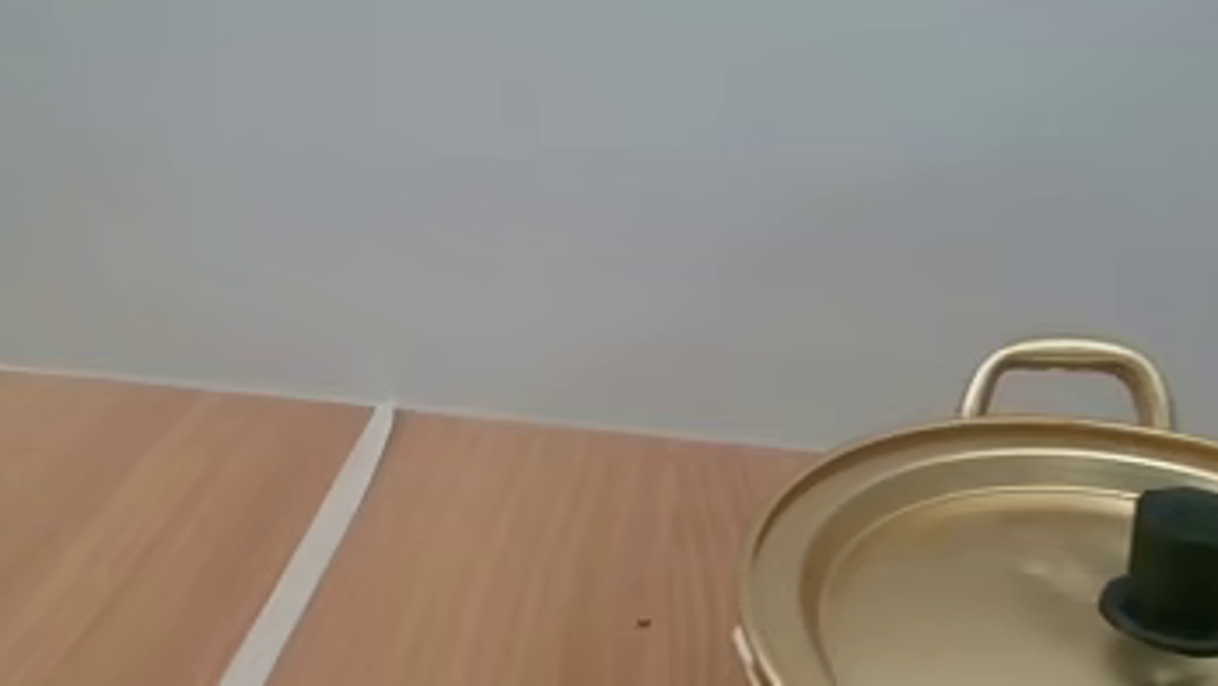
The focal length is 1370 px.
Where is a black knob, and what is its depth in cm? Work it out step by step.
Location: (1195, 537)
Opposite edges: (1163, 649), (1214, 496)
Span in pixels = sqrt((1214 - 1163)^2 + (649 - 496)^2) = 161 px
Physical span: about 3.1 cm
Depth = focal length * physical span / span in pixels = 1370 * 3.1 / 161 = 26.4 cm
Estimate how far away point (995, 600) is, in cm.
28.3
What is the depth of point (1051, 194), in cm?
43.5
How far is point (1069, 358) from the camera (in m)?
0.35
